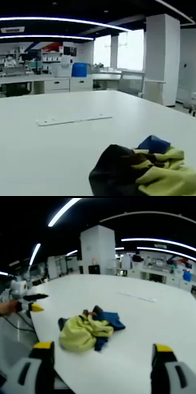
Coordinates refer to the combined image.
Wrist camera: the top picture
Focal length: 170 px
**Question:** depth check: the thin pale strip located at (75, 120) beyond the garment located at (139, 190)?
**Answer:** Yep.

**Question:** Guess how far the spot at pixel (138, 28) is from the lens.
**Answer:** 5.936 m.

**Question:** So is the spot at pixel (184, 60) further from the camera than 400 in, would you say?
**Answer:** Nope.

